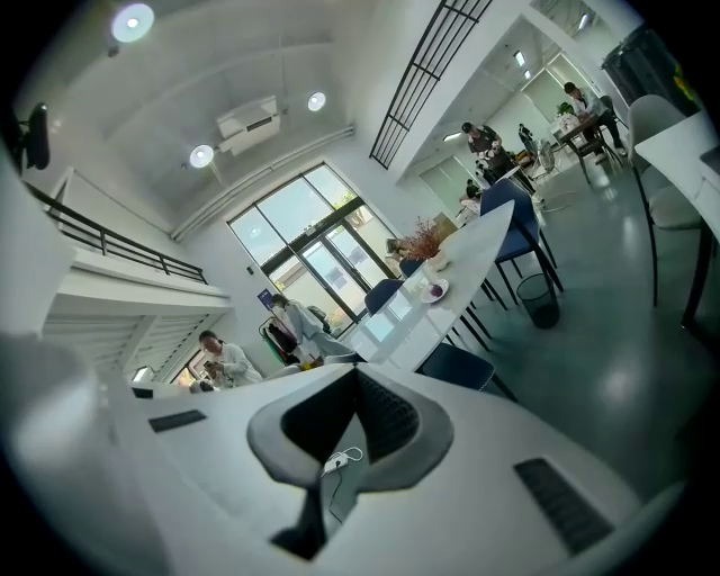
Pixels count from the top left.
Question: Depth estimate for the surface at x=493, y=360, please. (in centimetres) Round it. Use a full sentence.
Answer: Looking through the camera, the surface at x=493, y=360 is about 161 cm away.

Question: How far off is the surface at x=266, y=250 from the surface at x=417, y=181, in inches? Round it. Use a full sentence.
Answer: In the real scene, the surface at x=417, y=181 and the surface at x=266, y=250 are separated by 369 in, point to point.

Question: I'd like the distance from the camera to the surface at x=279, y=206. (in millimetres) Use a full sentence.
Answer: The range from the camera to the surface at x=279, y=206 is 7612 mm.

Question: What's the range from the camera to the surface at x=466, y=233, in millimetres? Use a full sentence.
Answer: The estimated depth of the surface at x=466, y=233 from the camera is 1571 mm.

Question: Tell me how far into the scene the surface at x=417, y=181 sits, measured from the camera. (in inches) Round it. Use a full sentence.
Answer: The camera sees the surface at x=417, y=181 at a depth of 359 in.

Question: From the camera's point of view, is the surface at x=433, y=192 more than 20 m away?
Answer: Nope

